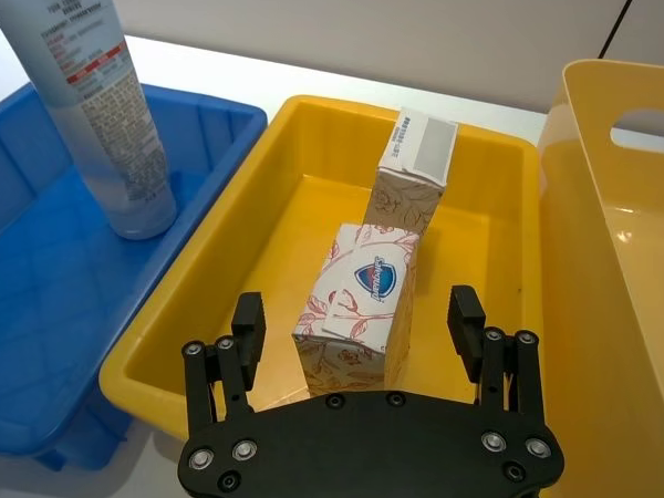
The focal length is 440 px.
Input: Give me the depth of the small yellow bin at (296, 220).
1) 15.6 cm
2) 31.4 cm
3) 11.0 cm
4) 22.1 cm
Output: 2
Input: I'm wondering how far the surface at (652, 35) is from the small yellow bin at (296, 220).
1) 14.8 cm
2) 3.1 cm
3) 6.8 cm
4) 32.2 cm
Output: 4
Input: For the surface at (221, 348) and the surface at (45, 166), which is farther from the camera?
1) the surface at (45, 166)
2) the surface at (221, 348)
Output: 1
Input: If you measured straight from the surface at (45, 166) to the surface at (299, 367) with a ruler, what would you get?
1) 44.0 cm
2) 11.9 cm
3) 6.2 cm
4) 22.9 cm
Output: 4
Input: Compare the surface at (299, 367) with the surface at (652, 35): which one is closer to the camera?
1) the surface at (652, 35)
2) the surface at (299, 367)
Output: 2
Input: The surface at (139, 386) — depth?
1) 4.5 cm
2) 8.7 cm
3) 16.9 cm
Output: 3
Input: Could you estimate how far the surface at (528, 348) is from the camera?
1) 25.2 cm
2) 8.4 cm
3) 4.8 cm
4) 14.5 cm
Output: 4
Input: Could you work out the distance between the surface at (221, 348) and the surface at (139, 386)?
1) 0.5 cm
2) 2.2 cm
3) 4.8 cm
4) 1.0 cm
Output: 3
